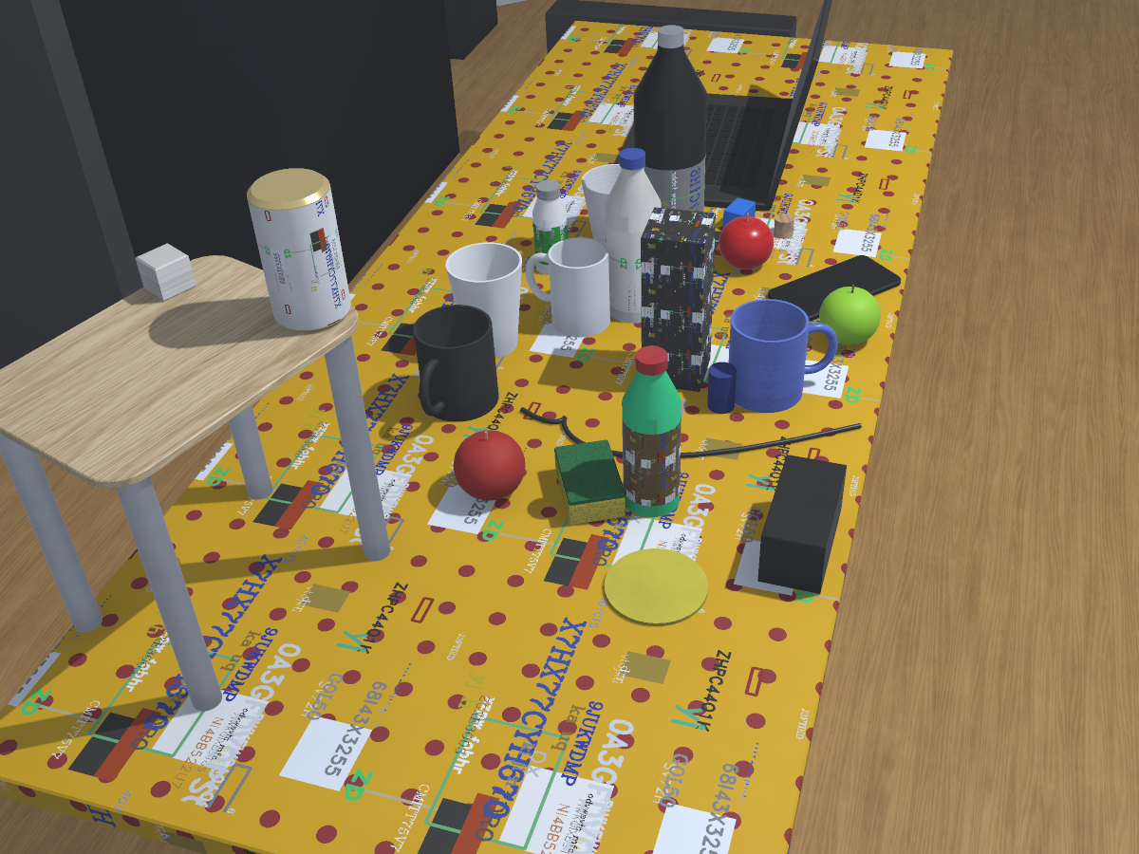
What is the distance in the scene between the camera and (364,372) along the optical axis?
147.1 centimetres

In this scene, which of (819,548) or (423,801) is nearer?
(423,801)

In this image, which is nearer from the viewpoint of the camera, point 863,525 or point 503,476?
point 503,476

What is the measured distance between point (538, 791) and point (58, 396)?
49.7 centimetres

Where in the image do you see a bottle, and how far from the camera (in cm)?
[651,436], 119.1 cm

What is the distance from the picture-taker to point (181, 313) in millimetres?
1082

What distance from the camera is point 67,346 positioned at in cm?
104.9

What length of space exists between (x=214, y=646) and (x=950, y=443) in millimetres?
1701

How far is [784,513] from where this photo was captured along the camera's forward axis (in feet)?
3.813

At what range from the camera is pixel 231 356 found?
40.46 inches

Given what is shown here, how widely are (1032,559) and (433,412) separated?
1302 millimetres

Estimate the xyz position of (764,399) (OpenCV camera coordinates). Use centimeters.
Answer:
(21.3, -3.1, 136.9)

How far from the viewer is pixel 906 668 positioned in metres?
2.017

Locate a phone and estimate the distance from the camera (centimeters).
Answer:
(834, 278), 157.5 centimeters

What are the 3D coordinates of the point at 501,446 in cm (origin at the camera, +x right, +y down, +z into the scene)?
(-6.8, 1.9, 125.1)

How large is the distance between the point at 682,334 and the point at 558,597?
354 mm

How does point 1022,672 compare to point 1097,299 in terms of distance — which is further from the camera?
point 1097,299

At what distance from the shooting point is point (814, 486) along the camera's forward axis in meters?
1.190

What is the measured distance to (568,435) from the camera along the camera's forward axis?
1358 mm
